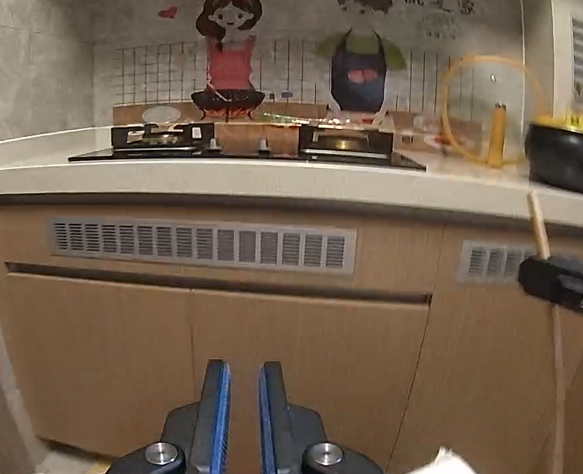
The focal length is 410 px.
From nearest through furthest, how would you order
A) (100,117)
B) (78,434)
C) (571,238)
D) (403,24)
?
1. (571,238)
2. (78,434)
3. (403,24)
4. (100,117)

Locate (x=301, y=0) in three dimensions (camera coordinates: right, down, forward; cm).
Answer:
(4.7, -71.6, 110.8)

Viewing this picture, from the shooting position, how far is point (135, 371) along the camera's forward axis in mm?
816

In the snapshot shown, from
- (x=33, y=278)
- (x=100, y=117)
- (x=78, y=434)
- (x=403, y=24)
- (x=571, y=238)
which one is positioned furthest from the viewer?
(x=100, y=117)

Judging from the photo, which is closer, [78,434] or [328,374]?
[328,374]

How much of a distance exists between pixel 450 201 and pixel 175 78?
3.075 ft

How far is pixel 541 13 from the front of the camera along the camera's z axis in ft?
3.086

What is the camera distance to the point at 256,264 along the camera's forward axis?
0.728 m

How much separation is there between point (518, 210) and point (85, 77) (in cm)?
126.1

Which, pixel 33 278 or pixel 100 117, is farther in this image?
pixel 100 117

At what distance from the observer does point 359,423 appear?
2.677ft

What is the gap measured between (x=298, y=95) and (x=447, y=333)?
80.2 centimetres

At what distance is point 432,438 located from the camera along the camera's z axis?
0.821 m

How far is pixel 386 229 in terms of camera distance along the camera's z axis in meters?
0.695

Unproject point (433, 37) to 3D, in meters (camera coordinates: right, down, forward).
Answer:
(0.444, -0.610, 1.113)

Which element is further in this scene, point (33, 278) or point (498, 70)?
point (498, 70)

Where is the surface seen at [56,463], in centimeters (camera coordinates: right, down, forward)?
(-68.3, 66.5, 93.9)

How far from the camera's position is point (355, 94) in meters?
1.182

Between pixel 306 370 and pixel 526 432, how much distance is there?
0.591 m

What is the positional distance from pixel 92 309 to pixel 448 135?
1033 mm

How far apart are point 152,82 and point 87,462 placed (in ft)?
3.919

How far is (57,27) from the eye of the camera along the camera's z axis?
946 mm

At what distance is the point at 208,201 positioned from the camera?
0.698 m
